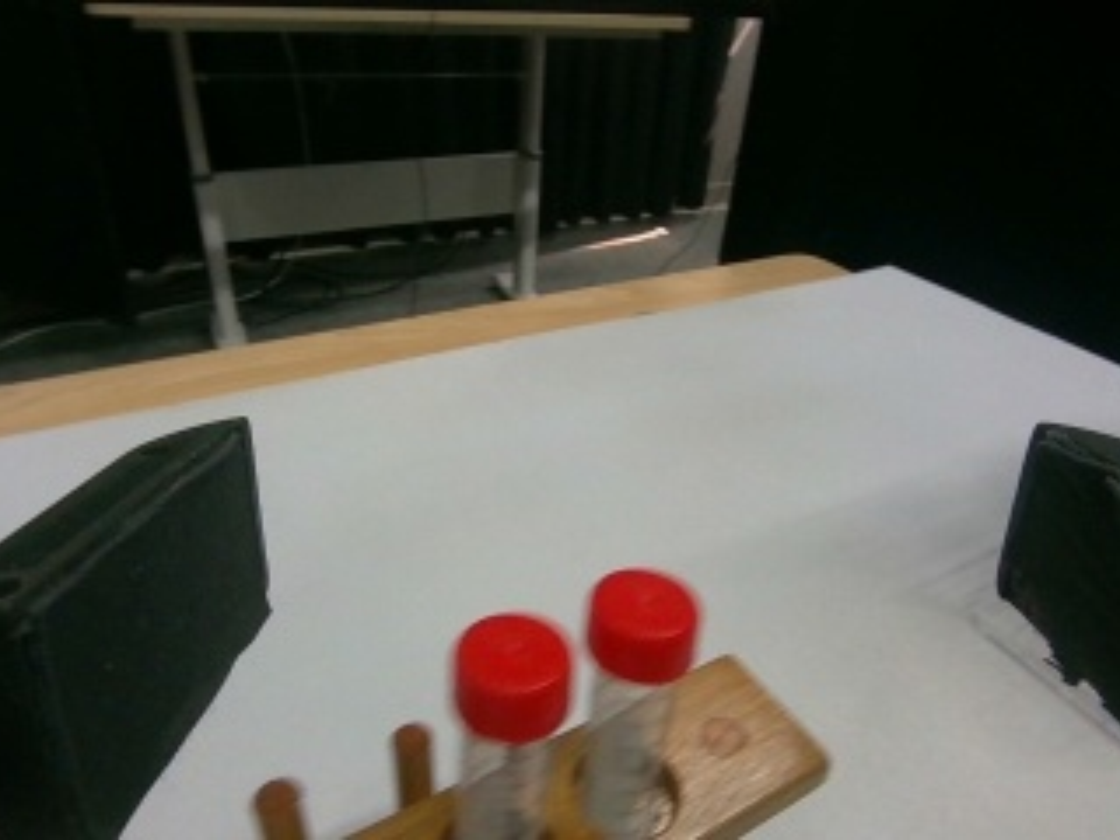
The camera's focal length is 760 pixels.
Q1. how wide the red cap @ (645, 614) is?
A1. 0.018 meters.

